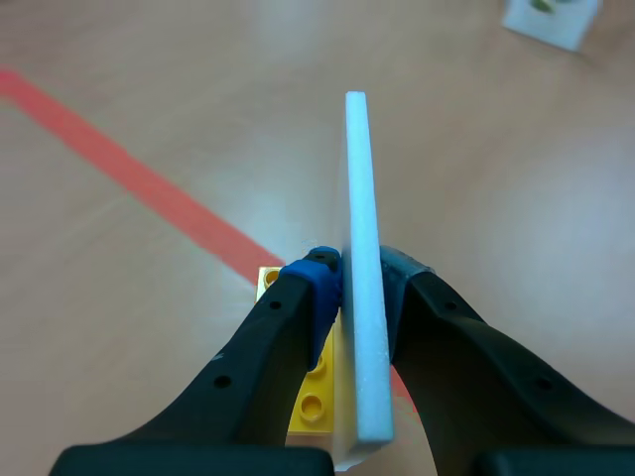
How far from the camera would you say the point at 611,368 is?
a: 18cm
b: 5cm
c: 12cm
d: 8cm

a

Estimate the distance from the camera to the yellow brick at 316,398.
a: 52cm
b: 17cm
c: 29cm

b

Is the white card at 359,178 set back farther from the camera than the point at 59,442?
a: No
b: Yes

a

